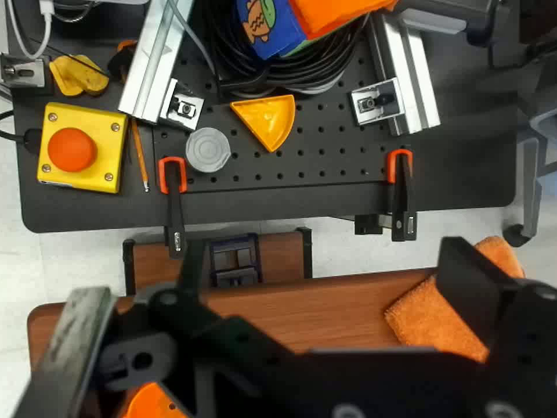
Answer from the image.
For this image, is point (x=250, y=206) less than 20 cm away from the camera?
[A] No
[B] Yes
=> A
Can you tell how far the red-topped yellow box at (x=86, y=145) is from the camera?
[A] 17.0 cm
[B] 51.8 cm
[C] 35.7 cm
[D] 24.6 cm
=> C
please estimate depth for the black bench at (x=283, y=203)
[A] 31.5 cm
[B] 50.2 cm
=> B
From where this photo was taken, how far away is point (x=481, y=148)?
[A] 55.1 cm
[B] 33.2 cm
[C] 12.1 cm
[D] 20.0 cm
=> A
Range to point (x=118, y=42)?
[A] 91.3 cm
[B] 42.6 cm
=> B
